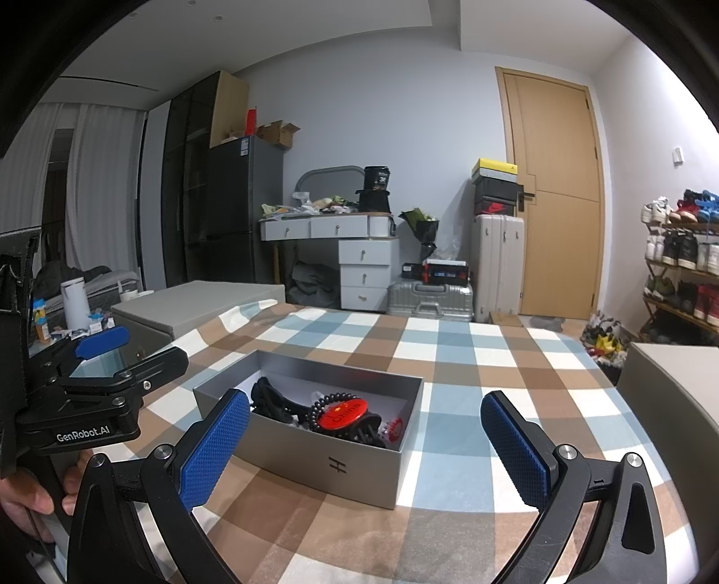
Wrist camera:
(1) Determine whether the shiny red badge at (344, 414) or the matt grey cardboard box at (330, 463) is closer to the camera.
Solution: The matt grey cardboard box
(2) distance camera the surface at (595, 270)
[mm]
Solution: 1726 mm
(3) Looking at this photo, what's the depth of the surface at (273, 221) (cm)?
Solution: 183.9 cm
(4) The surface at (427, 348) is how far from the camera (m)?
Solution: 0.447 m
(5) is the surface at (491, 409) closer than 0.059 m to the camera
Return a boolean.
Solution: False
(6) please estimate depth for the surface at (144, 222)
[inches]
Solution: 86.5 in
